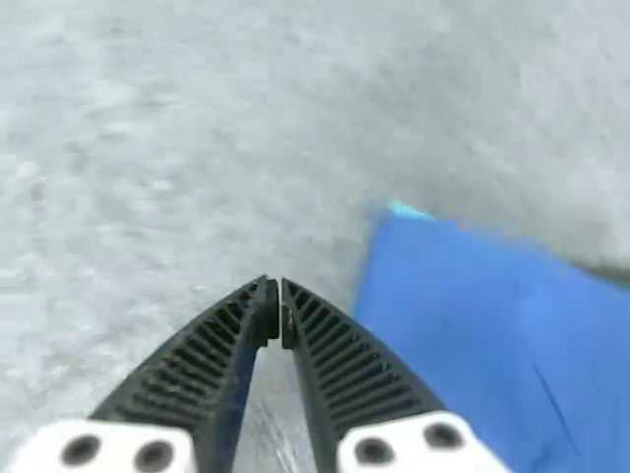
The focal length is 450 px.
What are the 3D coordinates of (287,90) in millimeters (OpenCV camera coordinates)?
(-15, -96, 305)

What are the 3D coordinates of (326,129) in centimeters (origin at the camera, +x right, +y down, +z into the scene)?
(1.2, -6.9, 30.5)

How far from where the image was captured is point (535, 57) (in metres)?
0.319

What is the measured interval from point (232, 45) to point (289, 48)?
39 mm

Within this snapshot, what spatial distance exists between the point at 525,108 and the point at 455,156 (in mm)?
61

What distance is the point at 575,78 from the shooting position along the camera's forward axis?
0.320 m

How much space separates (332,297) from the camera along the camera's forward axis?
0.301 meters

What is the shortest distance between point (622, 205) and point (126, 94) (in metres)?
0.353

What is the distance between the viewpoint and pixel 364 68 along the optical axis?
310 mm

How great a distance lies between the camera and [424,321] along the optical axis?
0.296m

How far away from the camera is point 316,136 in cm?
30.4

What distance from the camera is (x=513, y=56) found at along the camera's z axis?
0.318m

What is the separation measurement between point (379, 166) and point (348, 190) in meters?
0.027

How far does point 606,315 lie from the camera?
305 millimetres

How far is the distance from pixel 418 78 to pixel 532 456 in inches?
10.42

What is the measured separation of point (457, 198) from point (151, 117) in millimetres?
214

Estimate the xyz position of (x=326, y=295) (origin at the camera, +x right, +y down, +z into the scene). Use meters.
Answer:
(0.012, 0.043, 0.301)

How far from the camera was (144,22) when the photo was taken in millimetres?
299
